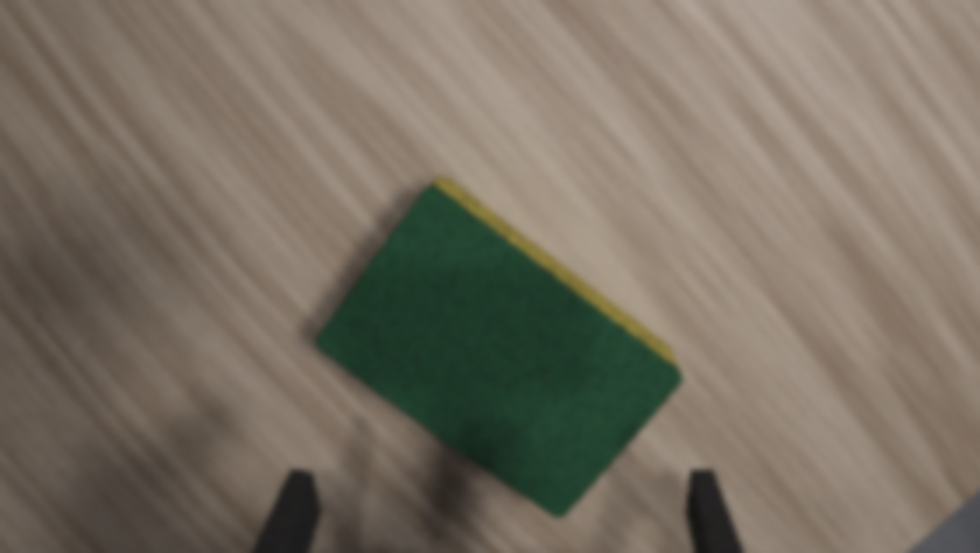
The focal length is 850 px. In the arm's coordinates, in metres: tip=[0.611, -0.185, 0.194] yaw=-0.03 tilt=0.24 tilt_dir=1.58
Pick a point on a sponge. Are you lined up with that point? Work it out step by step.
Sponge: at (498, 348)
Spot straight below the gripper: (518, 346)
Gap right in the image ~ -0.007 m
Gap up in the image ~ 0.000 m
Image right, in the arm's axes = (cos(yaw), sin(yaw)) = (cos(-0.03), sin(-0.03)) = (1.000, -0.030)
Image up, in the arm's axes = (-sin(yaw), cos(yaw)) = (0.030, 1.000)
Move = gap right * image right + gap up * image up = -0.007 * (1.000, -0.030) + 0.000 * (0.030, 1.000) = (-0.007, 0.000) m
Goal = tip + move = (0.611, -0.185) + (-0.007, 0.000) = (0.604, -0.185) m
Distance to move = sqrt((-0.007)**2 + 0.000**2) = 0.007 m
Lined up (within 0.02 m)? 0.007 < 0.02, so yes
